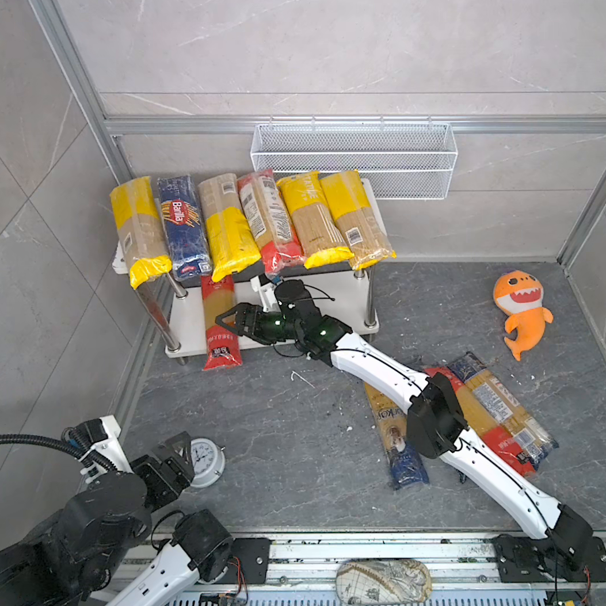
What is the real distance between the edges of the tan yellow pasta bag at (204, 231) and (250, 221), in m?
0.08
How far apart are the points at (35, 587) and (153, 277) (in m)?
0.44
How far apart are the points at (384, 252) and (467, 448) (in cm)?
35.6
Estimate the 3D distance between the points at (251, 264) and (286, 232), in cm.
9.1
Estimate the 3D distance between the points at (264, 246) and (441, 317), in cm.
56.3
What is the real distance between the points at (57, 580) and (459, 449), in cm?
54.9
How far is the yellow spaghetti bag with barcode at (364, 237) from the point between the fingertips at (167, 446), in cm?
45.9
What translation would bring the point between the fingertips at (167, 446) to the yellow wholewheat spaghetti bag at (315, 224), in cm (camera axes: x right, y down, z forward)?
21.3, -35.6, 13.1
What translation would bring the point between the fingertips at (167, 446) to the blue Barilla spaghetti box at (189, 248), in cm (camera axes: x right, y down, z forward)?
0.3, -30.6, 7.7
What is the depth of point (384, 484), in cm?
83.8
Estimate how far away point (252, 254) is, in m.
0.72
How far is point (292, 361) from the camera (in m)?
1.02
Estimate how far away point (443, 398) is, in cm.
69.5
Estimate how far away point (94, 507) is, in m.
0.41
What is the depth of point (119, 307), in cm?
98.3
